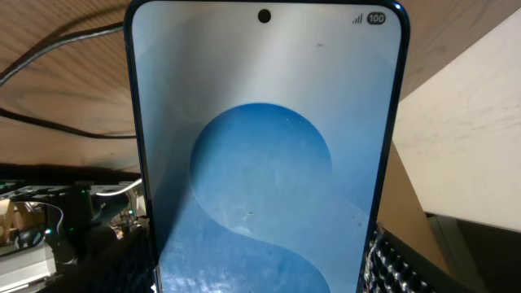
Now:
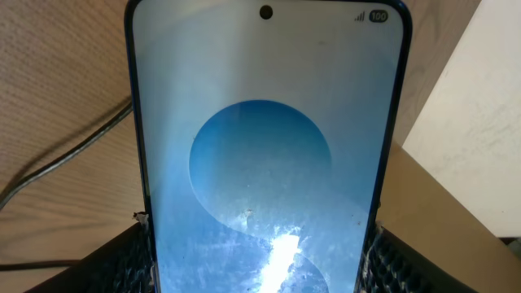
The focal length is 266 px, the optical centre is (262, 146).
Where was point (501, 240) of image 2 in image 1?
[425, 215]
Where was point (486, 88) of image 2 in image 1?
[484, 87]
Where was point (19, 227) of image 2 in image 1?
[41, 81]
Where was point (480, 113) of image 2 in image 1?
[467, 108]
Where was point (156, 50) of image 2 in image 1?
moved
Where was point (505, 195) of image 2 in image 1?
[448, 181]
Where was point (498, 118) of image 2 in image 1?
[479, 117]
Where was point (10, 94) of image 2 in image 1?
out of view
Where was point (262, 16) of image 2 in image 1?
moved
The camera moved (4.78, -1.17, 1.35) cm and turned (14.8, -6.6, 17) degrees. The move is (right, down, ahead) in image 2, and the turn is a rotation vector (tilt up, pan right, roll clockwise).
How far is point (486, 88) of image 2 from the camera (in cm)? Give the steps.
Match in image 1: (484, 87)
Lens distortion: small
Without the rotation = (484, 87) rotated by (-14.8, 6.6, -17) degrees = (507, 84)
Parallax in x = 507 - 486 = 21 px
Pixels from centre = 507 - 262 = 245 px
Depth = (focal length × move right - pixels from centre × move ahead) / parallax = (266 × 4.78 - 245 × 1.35) / 21 = (1271.48 - 330.75) / 21 = 940.73 / 21 = 44.8 cm
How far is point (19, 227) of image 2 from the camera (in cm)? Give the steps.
Match in image 1: (41, 81)
Lens distortion: small
Without the rotation = (41, 81) rotated by (-14.8, 6.6, -17) degrees = (89, 210)
Parallax in x = 89 - 19 = 70 px
Pixels from centre = 89 - 262 = -173 px
Depth = (focal length × move right - pixels from centre × move ahead) / parallax = (266 × 4.78 - (-173) × 1.35) / 70 = (1271.48 - (-233.55)) / 70 = 1505.03 / 70 = 21.5 cm
